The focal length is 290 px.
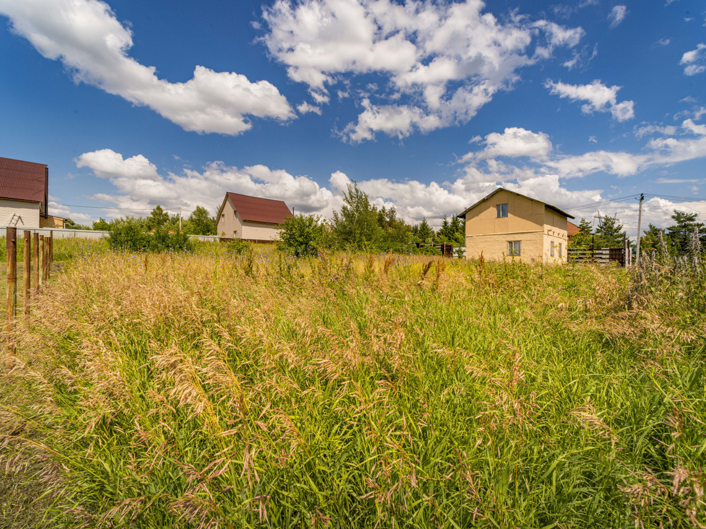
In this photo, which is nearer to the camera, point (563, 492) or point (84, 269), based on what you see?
point (563, 492)

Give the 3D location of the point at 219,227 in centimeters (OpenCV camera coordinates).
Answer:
(-1920, -539, 4205)

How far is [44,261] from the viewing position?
20.0ft

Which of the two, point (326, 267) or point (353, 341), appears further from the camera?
point (326, 267)

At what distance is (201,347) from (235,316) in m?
0.41

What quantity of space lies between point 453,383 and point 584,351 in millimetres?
1594

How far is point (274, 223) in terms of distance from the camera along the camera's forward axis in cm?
3864

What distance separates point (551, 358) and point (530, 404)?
4.99 ft

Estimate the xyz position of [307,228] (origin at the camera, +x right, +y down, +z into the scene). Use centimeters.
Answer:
(-194, -155, 1254)

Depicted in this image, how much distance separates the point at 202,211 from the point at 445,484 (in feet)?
177

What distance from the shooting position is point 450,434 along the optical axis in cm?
165

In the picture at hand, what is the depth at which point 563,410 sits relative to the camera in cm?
196

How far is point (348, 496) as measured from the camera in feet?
4.80

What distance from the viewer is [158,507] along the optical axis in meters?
1.42

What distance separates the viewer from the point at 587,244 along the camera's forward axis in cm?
3260

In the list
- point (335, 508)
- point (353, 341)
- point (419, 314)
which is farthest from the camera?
point (419, 314)

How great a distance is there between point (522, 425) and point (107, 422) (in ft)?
8.00

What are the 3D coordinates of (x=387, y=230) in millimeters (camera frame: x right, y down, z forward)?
(3391, -3293, 28620)

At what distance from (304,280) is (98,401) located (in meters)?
3.33

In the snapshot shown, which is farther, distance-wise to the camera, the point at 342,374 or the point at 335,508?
the point at 342,374

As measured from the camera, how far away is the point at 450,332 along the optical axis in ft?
9.81

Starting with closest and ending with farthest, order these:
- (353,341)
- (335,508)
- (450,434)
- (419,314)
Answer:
(335,508), (450,434), (353,341), (419,314)

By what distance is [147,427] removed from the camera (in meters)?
1.75
